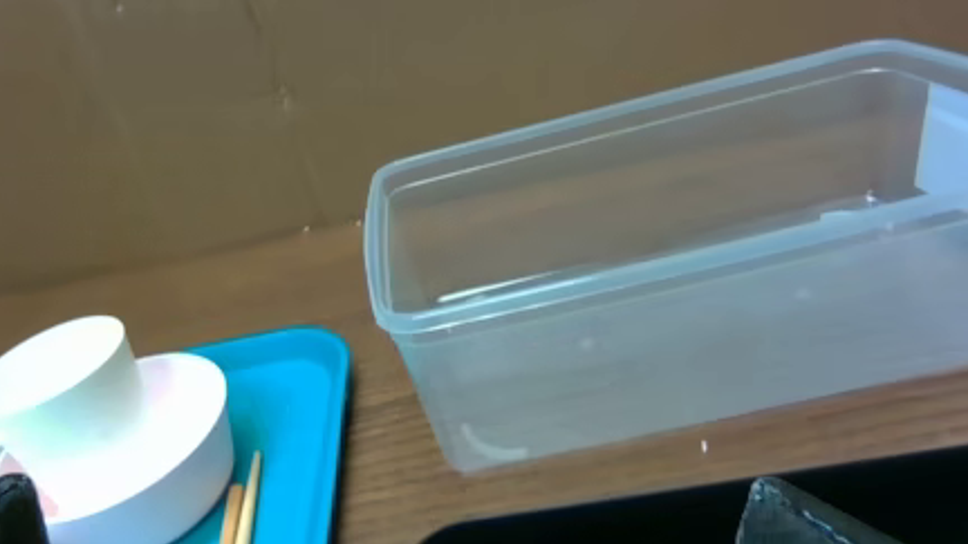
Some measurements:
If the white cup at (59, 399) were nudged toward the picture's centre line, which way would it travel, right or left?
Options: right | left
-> right
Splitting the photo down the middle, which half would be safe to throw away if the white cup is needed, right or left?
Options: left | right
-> right
